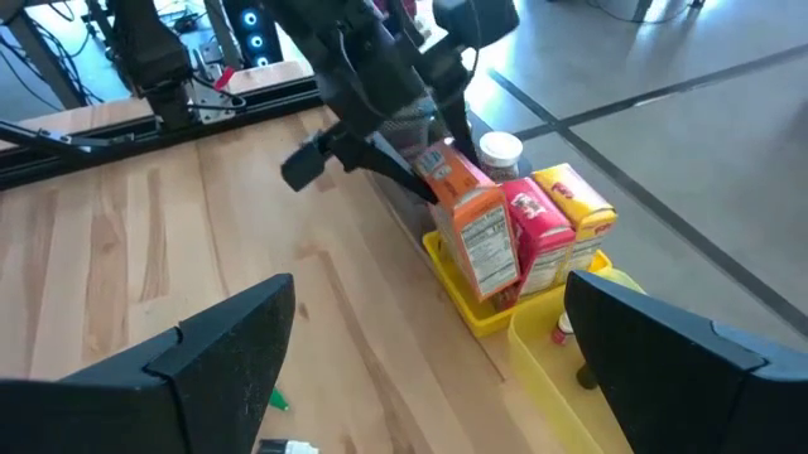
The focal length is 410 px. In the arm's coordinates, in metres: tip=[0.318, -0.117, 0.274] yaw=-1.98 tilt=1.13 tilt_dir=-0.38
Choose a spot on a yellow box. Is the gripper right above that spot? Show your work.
Yellow box: at (577, 207)
Going straight down, the gripper lands: below the image
Offset right in the image: about 0.127 m
Offset up in the image: about 0.186 m
Image right, in the arm's axes = (cos(yaw), sin(yaw)) = (cos(-1.98), sin(-1.98)) = (-0.398, -0.917)
Image up, in the arm's axes = (-sin(yaw), cos(yaw)) = (0.917, -0.398)
Move = offset right * image right + offset up * image up = 0.127 * (-0.398, -0.917) + 0.186 * (0.917, -0.398) = (0.120, -0.190) m
Goal = tip + move = (0.318, -0.117) + (0.120, -0.190) = (0.438, -0.307) m
Length of the move = sqrt(0.120^2 + (-0.190)^2) = 0.225 m
Lined up (within 0.02 m)? 0.225 >= 0.02, so no
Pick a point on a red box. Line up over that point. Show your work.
Red box: at (540, 236)
Going straight down, the gripper lands: below the image
Offset right in the image: about 0.090 m
Offset up in the image: about 0.157 m
Image right, in the arm's axes = (cos(yaw), sin(yaw)) = (cos(-1.98), sin(-1.98)) = (-0.398, -0.917)
Image up, in the arm's axes = (-sin(yaw), cos(yaw)) = (0.917, -0.398)
Move = offset right * image right + offset up * image up = 0.090 * (-0.398, -0.917) + 0.157 * (0.917, -0.398) = (0.108, -0.145) m
Goal = tip + move = (0.318, -0.117) + (0.108, -0.145) = (0.426, -0.262) m
Length of the move = sqrt(0.108^2 + (-0.145)^2) = 0.181 m
Lined up before the move (within 0.02 m)? 0.181 >= 0.02, so no
